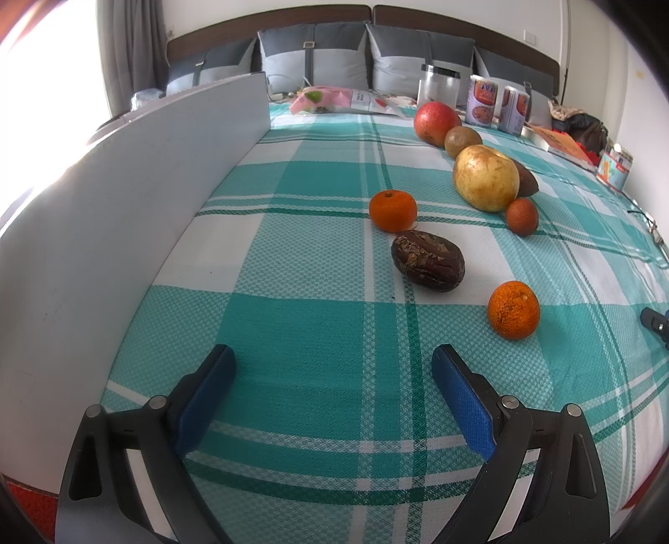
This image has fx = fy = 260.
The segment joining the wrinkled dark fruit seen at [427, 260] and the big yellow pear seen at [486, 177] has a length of 11 cm.
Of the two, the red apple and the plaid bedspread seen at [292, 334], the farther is the red apple.
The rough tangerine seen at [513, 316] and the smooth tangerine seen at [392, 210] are 10 cm apart.
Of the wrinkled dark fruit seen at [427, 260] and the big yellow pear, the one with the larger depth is the big yellow pear.
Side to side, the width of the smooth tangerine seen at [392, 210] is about 3 cm.
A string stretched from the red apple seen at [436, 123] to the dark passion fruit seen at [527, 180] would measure 14 cm.
